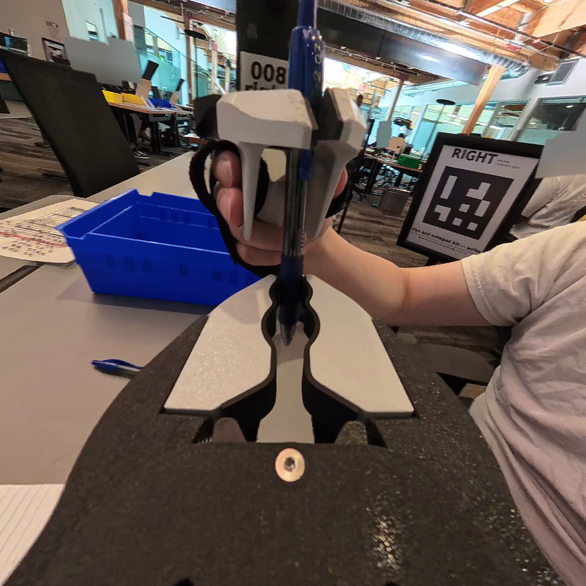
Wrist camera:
| depth to the surface at (552,495) | 0.27 m |
| dist the surface at (443,21) to the surface at (552,495) | 6.72 m |
| range the surface at (114,525) to the surface at (368,25) | 6.87 m |
| depth at the surface at (368,25) | 4.55 m |
| which nearer the surface at (498,294) vs the surface at (438,338) | the surface at (498,294) |
| the surface at (443,21) depth value | 4.24 m |
| the surface at (32,130) distance from viewpoint | 4.01 m |
